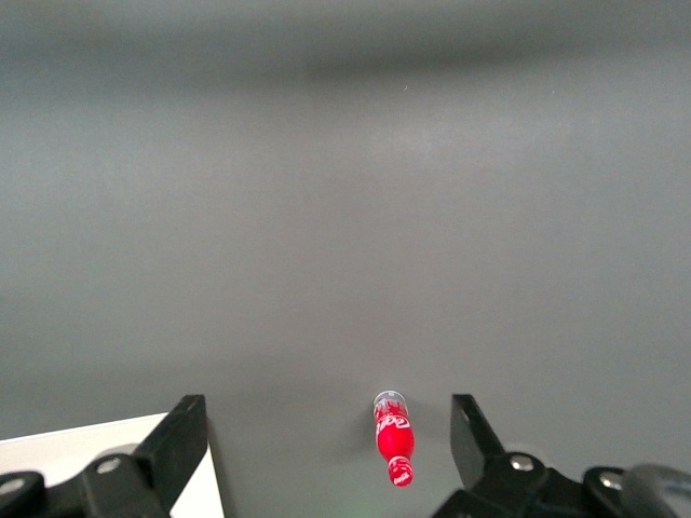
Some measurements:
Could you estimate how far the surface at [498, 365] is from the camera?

67.2 centimetres.

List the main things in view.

Small red bottle, white flat-sided object, black gripper fingers, grey surface

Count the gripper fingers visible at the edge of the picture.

There are two gripper fingers.

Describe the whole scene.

A plain grey surface fills most of the view, with a small red bottle with white lettering lying near the bottom. Two black gripper fingers reach in from the lower left and lower right. A white object with straight edges is partly hidden behind the left finger.

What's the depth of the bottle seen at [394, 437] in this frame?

55.4 centimetres.

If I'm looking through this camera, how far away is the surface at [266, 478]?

69.0 centimetres.

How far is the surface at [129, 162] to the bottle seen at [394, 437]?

56.2 centimetres.

